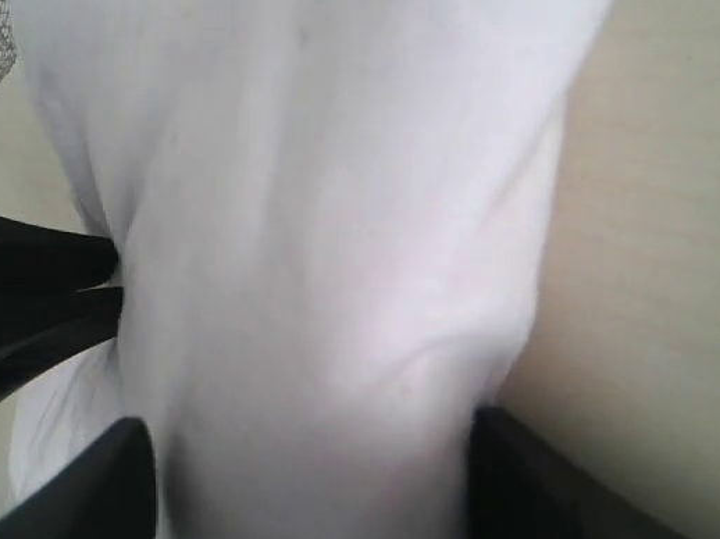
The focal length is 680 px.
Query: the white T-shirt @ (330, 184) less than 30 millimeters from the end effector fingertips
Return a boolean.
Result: false
